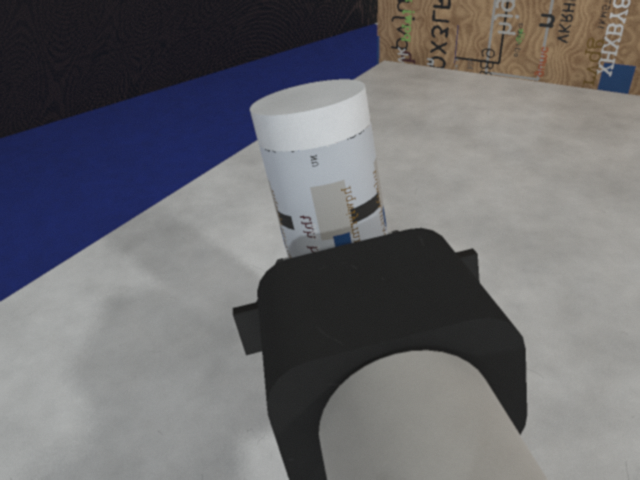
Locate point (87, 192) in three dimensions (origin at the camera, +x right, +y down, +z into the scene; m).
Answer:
(-0.989, -0.202, 2.328)

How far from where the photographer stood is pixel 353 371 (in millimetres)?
157

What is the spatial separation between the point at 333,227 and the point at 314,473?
101mm

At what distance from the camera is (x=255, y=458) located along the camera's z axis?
0.941 feet

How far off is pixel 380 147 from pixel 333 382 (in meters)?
0.450

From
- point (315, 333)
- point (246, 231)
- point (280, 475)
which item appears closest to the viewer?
point (315, 333)

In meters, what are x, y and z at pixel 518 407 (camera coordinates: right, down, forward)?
(0.063, 0.053, 0.173)

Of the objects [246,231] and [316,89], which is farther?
[246,231]

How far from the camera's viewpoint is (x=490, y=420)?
0.436 ft

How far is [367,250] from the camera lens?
0.659 feet

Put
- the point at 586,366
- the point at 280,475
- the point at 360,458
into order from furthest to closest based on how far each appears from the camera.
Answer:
1. the point at 586,366
2. the point at 280,475
3. the point at 360,458

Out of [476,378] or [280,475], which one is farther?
[280,475]

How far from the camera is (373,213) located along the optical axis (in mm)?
241

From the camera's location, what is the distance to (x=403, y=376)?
0.472 feet

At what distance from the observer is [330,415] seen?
15.2 cm

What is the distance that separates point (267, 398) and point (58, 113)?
325.4 centimetres

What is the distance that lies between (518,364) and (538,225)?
31.2 cm

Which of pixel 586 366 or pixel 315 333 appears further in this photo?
pixel 586 366

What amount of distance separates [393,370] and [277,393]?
0.034 m

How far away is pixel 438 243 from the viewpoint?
199mm

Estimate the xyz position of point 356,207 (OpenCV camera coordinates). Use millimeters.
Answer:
(16, -14, 233)

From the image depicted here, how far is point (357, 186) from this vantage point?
0.230m

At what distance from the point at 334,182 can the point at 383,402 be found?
0.356 ft
